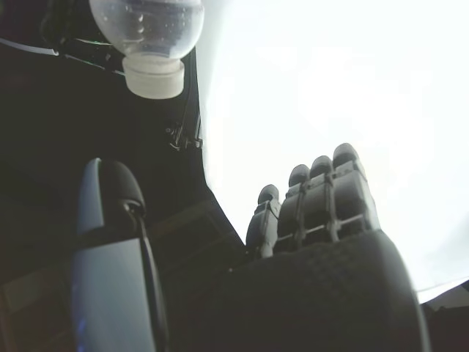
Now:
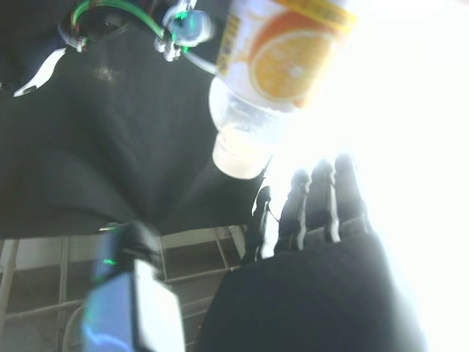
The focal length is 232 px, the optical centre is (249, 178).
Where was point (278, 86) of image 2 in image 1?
moved
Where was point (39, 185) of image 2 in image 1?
out of view
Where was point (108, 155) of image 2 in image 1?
[14, 179]
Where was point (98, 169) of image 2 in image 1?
[12, 197]
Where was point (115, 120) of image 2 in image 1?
out of view
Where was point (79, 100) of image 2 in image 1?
out of view
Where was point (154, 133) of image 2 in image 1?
[54, 135]
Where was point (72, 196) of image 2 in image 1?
[1, 235]
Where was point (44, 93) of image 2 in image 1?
out of view
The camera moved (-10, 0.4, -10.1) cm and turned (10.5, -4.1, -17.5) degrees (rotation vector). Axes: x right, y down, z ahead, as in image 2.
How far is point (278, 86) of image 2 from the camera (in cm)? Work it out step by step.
Same point in image 1: it moved, so can't triangulate
Estimated depth ≈ 10.9 cm
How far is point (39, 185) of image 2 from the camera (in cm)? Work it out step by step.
Same point in image 1: out of view, so can't triangulate
Estimated depth ≈ 67.9 cm
